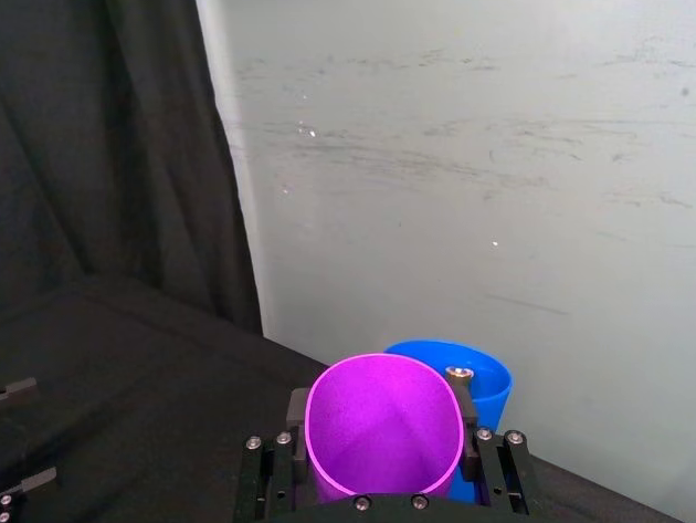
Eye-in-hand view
**Question:** Please report the distance between the lens and point (288, 274). A rough figure will do. Use a full sentence.
**Answer:** Point (288, 274) appears at a camera distance of 0.93m.

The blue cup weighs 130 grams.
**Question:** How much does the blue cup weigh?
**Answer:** The blue cup weighs 130 grams.

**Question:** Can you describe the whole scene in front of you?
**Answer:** My black gripper is at the bottom of the view around a purple cup, with a blue cup just behind it. Black fabric hangs on the left and covers the surface below. A scuffed, light grey wall or panel fills the background on the right.

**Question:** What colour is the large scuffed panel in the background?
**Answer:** The panel is light grey.

